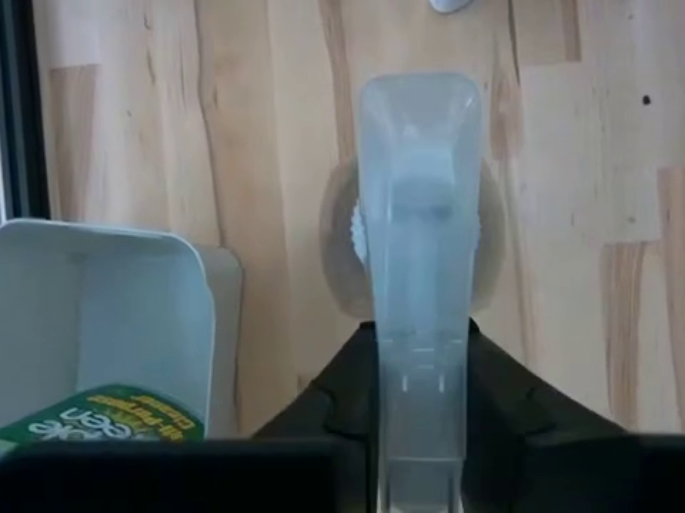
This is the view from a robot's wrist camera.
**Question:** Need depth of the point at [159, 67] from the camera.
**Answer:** 14.2 inches

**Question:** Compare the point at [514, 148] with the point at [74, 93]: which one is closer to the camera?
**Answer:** the point at [514, 148]

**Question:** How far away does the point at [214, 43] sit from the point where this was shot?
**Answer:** 13.9 inches

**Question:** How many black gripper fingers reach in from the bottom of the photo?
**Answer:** Two

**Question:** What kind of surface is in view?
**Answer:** A light wooden surface

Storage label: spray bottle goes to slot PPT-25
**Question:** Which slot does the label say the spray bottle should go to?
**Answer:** The spray bottle should go to slot PPT-25.

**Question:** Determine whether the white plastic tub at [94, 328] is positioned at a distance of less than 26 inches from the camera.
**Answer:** yes

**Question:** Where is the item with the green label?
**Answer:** It is in the white bin on the left.

